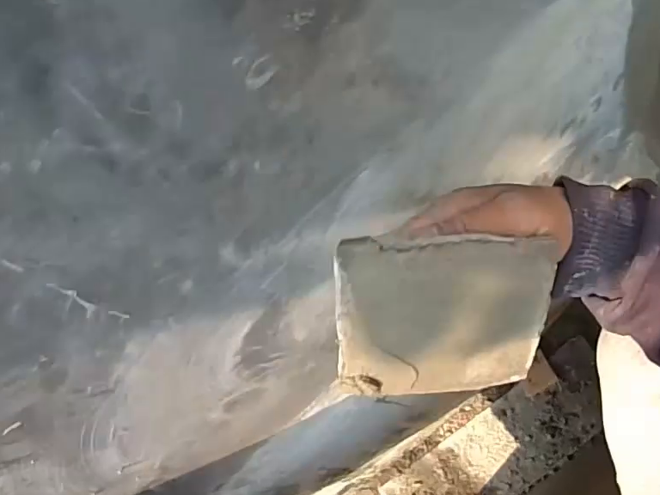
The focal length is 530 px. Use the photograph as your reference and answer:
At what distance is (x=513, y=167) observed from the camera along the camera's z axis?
493 mm

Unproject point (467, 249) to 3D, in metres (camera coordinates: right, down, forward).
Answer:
(0.061, 0.001, 0.229)

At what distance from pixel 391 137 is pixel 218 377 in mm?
251

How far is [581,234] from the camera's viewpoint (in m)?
0.258

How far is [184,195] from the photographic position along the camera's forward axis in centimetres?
25.3

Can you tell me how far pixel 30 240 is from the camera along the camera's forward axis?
20.9 centimetres

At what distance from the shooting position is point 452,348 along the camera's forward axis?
24.6 cm

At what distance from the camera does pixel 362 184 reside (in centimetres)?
34.9

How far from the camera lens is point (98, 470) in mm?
428

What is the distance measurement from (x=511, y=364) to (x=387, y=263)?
9.4 centimetres

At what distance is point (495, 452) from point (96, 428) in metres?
1.679

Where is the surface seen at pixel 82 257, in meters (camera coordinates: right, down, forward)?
(-0.122, 0.005, 0.240)

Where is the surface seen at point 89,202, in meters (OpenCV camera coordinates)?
(-0.107, -0.019, 0.217)

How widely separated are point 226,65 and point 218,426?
40.3 cm

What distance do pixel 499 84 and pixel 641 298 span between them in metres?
0.189

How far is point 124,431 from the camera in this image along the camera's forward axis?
40.3 centimetres

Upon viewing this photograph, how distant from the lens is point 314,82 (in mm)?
249
